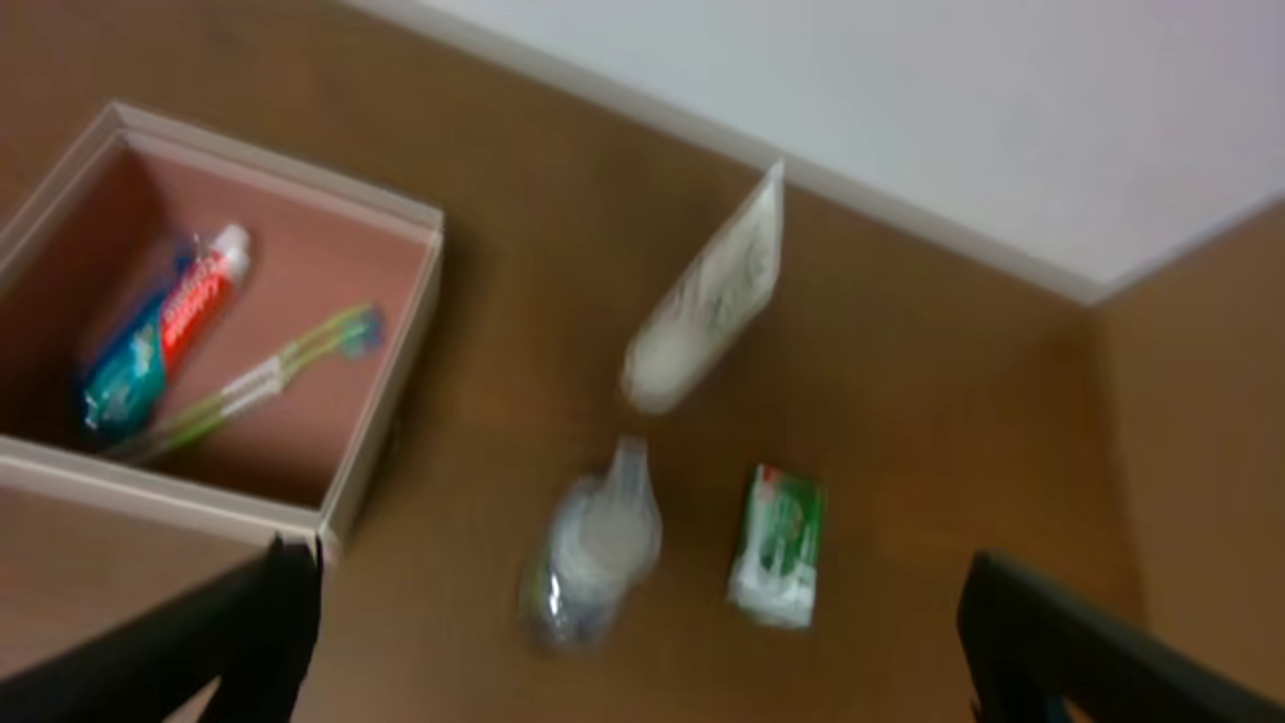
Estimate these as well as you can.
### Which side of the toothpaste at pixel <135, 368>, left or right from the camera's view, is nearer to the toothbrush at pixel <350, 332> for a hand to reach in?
right

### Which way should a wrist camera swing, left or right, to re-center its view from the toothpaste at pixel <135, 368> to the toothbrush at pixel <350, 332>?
right

